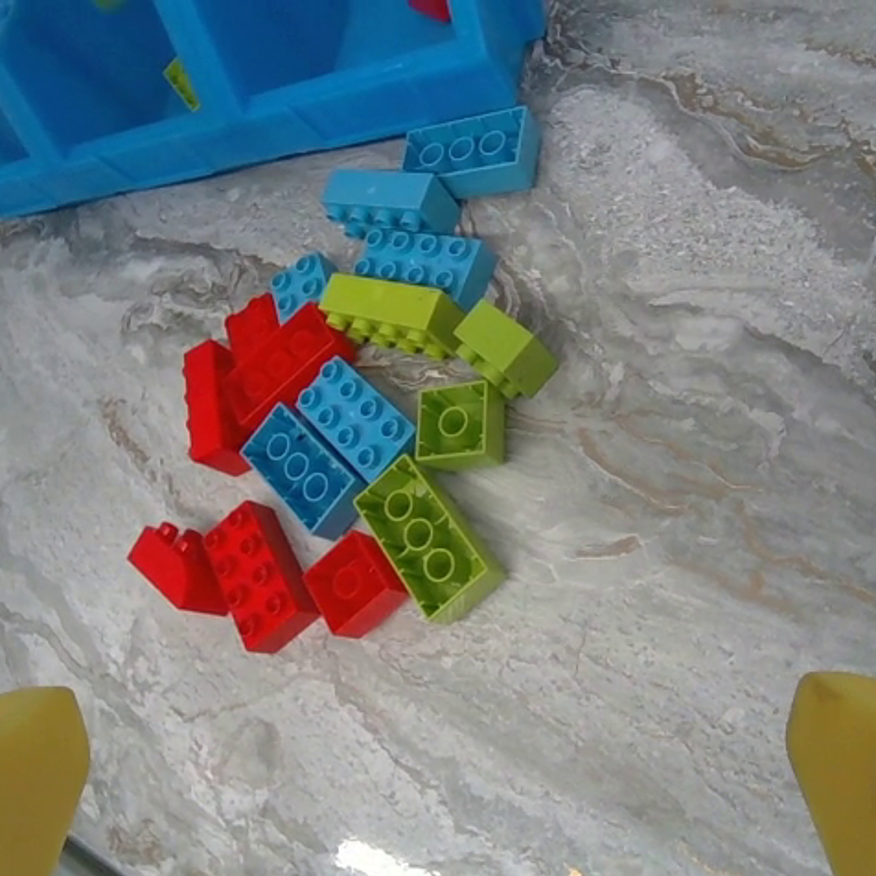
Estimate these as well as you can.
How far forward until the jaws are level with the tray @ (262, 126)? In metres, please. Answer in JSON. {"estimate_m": 0.345}
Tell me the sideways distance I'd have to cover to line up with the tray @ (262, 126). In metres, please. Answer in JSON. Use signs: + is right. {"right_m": -0.088}
